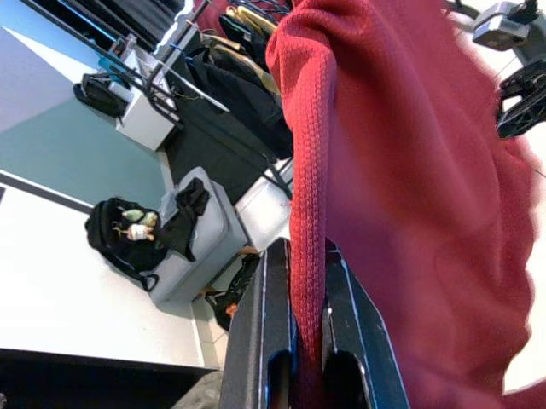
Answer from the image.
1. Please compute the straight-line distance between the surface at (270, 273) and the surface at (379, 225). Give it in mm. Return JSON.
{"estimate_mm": 53}
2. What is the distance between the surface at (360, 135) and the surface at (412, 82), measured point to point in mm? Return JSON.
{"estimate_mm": 23}
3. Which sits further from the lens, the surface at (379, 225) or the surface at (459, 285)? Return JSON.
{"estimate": "surface at (459, 285)"}
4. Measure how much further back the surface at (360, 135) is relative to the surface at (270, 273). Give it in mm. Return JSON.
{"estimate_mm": 33}
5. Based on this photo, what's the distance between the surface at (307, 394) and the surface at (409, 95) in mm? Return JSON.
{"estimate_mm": 91}
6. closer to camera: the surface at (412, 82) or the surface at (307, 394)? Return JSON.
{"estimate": "surface at (307, 394)"}
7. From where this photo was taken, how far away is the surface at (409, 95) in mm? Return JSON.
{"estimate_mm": 110}
